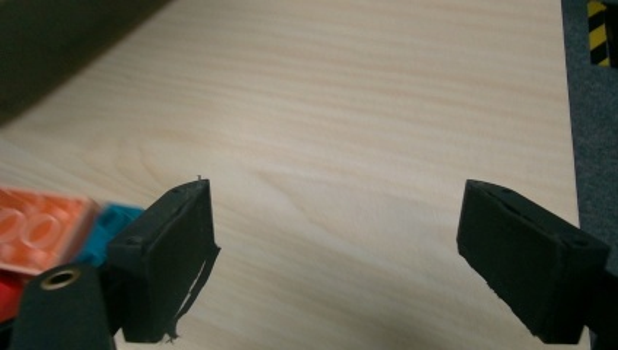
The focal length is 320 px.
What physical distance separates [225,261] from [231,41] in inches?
5.76

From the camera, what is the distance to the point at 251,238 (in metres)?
0.142

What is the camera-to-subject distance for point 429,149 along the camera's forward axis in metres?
0.159

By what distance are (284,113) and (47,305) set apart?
0.461 ft

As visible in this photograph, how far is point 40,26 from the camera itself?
0.210 m

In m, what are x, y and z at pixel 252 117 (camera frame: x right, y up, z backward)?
(-0.031, 0.032, -0.177)

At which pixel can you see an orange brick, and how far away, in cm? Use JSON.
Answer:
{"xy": [40, 226], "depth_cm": 12.8}

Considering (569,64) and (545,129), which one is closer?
(545,129)

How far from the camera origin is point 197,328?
12.5 cm

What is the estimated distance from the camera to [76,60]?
21.0cm

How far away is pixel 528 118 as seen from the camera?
0.165 meters

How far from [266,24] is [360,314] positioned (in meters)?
0.190

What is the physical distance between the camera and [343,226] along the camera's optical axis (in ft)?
0.468

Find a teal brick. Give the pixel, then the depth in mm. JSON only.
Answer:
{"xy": [110, 225], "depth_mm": 116}

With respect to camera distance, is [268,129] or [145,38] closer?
[268,129]

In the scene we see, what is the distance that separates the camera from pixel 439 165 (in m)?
0.155

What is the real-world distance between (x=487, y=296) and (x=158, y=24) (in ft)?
0.841

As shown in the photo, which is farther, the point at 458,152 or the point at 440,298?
the point at 458,152

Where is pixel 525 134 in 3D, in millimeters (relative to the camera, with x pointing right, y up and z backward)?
(111, 20, -160)
